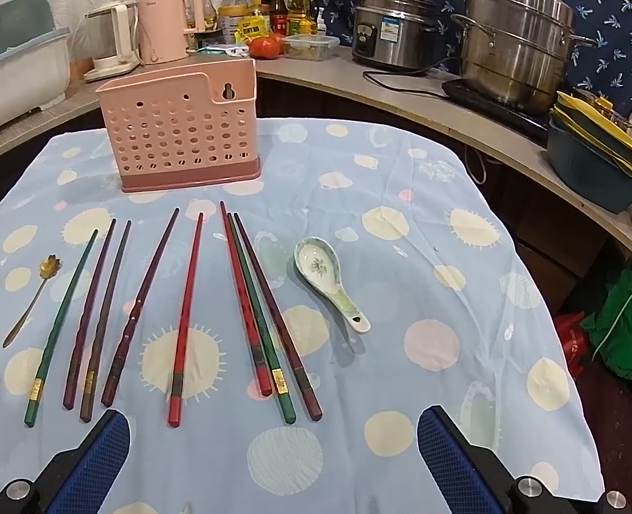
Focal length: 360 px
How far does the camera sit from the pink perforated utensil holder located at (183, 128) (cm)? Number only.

38.3

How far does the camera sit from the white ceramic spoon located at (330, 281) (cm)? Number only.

31.2

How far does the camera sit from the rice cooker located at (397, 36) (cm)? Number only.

86.9

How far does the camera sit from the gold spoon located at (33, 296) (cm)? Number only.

27.7

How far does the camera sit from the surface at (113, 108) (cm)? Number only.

34.9

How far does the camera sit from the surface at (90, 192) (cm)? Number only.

41.8

